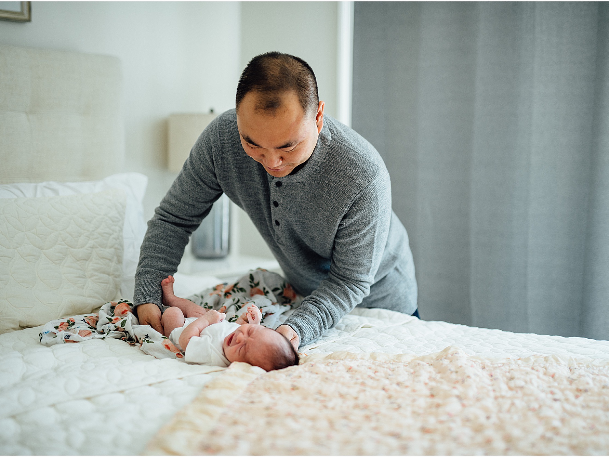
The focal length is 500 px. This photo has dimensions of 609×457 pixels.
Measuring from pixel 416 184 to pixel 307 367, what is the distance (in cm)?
171

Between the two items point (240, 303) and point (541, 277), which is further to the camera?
point (541, 277)

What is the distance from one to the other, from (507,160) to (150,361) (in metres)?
1.81

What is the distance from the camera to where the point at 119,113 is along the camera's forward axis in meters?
2.07

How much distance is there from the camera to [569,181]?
209 centimetres

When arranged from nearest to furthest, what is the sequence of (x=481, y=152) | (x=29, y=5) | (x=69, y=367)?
(x=69, y=367) < (x=29, y=5) < (x=481, y=152)

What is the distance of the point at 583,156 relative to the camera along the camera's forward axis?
2.05 meters

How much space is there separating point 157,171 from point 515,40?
172 centimetres

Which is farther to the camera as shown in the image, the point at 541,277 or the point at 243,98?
the point at 541,277

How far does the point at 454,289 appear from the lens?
2.47 metres

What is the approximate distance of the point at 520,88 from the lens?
2188 millimetres

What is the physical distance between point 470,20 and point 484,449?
6.93 ft

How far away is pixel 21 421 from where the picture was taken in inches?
33.4

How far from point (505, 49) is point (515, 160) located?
50cm

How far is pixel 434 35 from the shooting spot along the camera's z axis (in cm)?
243

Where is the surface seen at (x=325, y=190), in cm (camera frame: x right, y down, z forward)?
(5, -10, 127)

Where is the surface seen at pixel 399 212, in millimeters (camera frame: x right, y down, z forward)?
(494, -83, 2599)

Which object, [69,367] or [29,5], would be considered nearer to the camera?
[69,367]

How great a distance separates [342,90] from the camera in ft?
9.10

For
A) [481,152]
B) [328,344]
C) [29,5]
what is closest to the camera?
[328,344]

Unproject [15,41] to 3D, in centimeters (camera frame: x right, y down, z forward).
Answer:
(-106, -68, 186)

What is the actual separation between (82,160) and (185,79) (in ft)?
2.25

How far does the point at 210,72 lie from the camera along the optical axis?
2.49 meters
